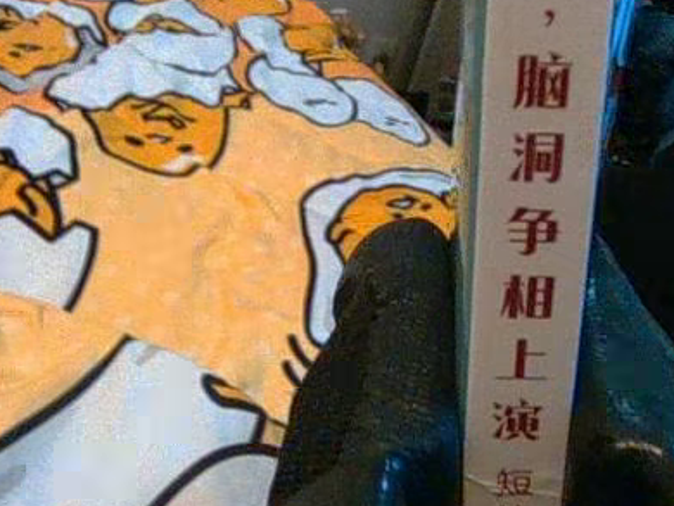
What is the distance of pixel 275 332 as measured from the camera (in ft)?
1.527

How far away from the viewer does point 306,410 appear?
6.6 centimetres

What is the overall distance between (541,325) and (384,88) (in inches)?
30.75

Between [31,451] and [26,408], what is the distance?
2.5 centimetres

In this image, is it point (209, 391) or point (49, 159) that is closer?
point (209, 391)

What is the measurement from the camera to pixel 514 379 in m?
0.061

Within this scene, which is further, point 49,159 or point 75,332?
point 49,159

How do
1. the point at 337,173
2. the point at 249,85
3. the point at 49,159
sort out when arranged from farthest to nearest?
the point at 249,85 → the point at 337,173 → the point at 49,159

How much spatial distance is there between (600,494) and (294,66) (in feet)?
2.554

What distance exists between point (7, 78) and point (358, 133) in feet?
1.035

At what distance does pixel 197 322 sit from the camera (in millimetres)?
459

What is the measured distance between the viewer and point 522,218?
0.191 feet

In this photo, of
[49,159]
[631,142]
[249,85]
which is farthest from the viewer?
[249,85]

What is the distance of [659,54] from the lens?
193 millimetres

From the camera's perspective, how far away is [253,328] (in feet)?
1.522

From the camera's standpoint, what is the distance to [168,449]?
0.367 meters

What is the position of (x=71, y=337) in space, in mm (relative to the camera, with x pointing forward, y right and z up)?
(415, -146, -46)

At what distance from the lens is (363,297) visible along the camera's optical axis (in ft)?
0.248

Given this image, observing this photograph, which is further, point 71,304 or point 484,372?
point 71,304

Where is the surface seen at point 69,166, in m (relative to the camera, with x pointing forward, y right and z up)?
(0.550, -0.199, 0.066)

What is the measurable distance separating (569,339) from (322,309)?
42.9cm

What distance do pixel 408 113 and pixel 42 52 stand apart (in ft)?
1.220

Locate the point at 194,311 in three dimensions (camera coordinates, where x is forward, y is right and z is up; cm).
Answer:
(46.6, -8.9, -3.7)
